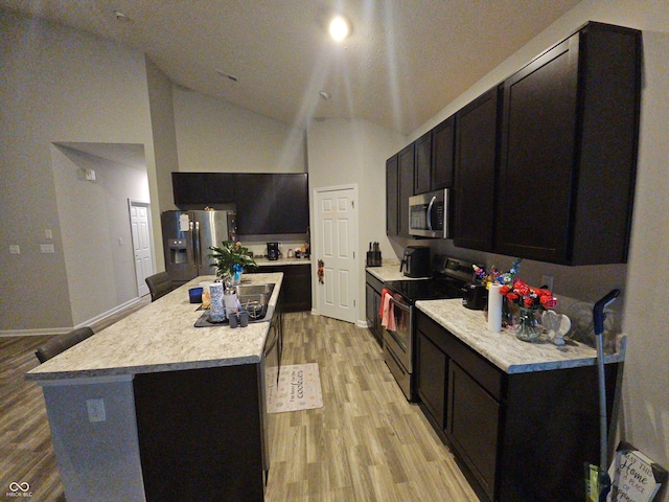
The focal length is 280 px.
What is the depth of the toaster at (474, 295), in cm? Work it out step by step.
Endpoints: (474, 282), (474, 310)
Real size ≈ 18.8 cm
Size in the image = 310 - 282 = 28 px
Depth = focal length · real size / size in the image = 280 · 18.8 / 28 = 188.0 cm
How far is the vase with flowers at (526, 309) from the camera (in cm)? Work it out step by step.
Endpoints: (513, 280), (537, 339)
Real size ≈ 32.9 cm
Size in the image = √((537 - 513)² + (339 - 280)²) = 64 px
Depth = focal length · real size / size in the image = 280 · 32.9 / 64 = 143.9 cm
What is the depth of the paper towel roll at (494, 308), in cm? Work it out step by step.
Endpoints: (496, 284), (494, 332)
Real size ≈ 27.3 cm
Size in the image = √((496 - 494)² + (332 - 284)²) = 48 px
Depth = focal length · real size / size in the image = 280 · 27.3 / 48 = 159.2 cm
